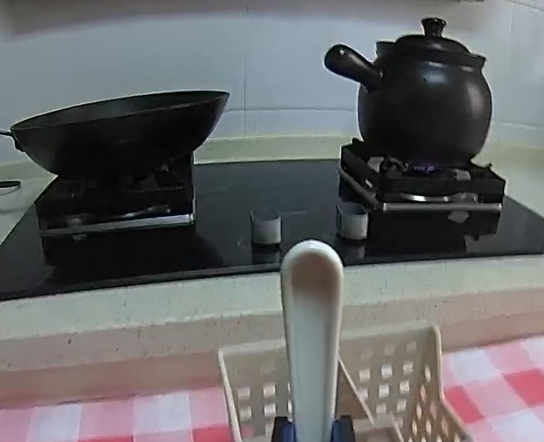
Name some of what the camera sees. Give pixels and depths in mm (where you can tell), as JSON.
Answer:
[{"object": "white slotted plastic basket", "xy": [417, 385], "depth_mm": 311}, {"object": "black hob", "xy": [238, 253], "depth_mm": 537}, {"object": "wok", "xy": [127, 128], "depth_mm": 544}, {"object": "black clay pot", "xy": [421, 104], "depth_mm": 649}, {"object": "white ceramic spoon", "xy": [312, 331]}, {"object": "counter", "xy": [159, 323], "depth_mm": 415}]

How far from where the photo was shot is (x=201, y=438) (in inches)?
15.92

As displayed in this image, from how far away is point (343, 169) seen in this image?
2.756 ft

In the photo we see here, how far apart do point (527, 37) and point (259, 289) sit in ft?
3.183

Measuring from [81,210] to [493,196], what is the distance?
1.955 ft

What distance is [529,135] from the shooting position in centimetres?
109.6

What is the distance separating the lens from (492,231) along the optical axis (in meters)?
0.620

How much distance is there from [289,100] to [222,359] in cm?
76.7

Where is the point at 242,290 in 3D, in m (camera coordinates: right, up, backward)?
(-0.029, -0.067, -0.469)

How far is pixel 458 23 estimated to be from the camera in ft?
3.187

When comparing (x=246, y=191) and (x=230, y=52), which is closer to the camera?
(x=246, y=191)

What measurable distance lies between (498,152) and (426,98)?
54.6 centimetres

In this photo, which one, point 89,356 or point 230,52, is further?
point 230,52

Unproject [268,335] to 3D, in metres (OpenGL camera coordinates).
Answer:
(-0.003, -0.105, -0.439)

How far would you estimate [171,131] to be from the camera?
585 mm

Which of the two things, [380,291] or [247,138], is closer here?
[380,291]

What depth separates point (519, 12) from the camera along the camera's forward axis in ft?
3.204

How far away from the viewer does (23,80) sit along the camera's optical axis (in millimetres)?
852
